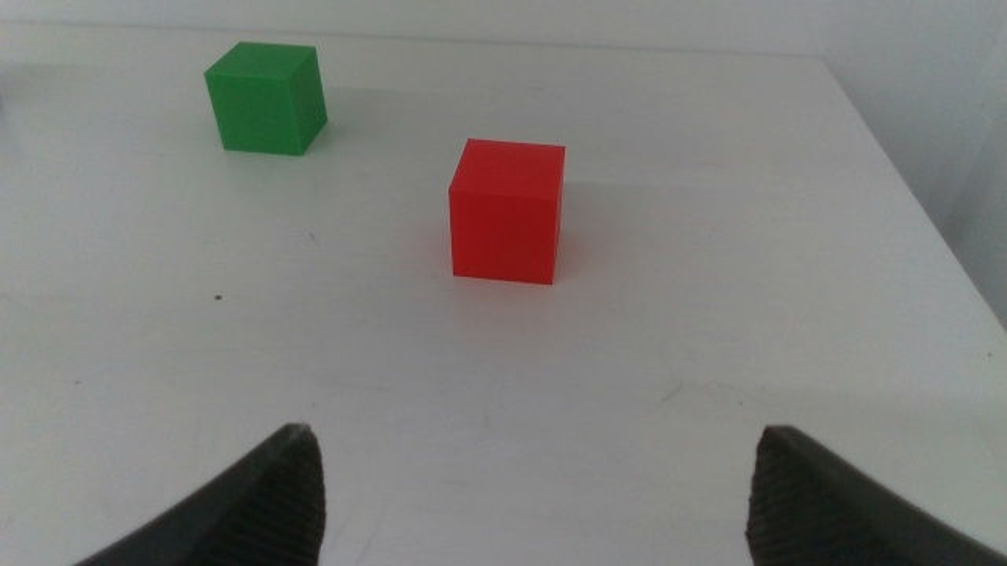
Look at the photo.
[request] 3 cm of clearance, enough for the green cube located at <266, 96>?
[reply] nope
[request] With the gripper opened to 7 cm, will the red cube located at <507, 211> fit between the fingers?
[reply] yep
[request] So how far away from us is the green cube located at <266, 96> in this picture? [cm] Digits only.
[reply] 42.5
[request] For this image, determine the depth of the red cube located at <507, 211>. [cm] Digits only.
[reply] 32.9
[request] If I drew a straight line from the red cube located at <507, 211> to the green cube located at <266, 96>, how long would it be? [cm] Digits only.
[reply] 18.9
